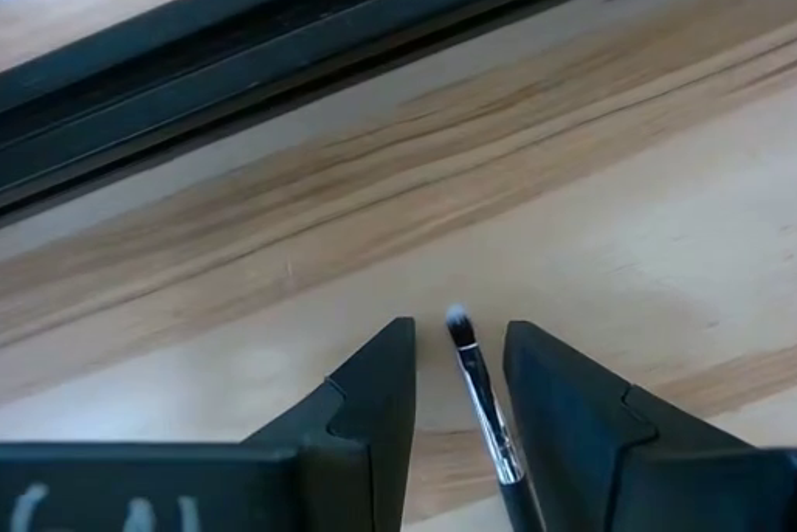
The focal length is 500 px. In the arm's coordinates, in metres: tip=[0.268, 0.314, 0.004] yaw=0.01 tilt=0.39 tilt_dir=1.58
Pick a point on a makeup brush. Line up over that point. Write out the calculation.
Makeup brush: pixel (479, 396)
Where the gripper would land: (472, 345)
Offset right in the image: about 0.001 m
Offset up in the image: about -0.009 m
Image right, in the arm's axes = (cos(yaw), sin(yaw)) = (cos(0.01), sin(0.01)) = (1.000, 0.010)
Image up, in the arm's axes = (-sin(yaw), cos(yaw)) = (-0.010, 1.000)
Move = offset right * image right + offset up * image up = 0.001 * (1.000, 0.010) + (-0.009) * (-0.010, 1.000) = (0.001, -0.009) m
New position = tip + move = (0.268, 0.314) + (0.001, -0.009) = (0.269, 0.305) m
Distance to move = sqrt(0.001^2 + (-0.009)^2) = 0.009 m
Lined up before moving (within 0.02 m)? 0.009 < 0.02, so yes
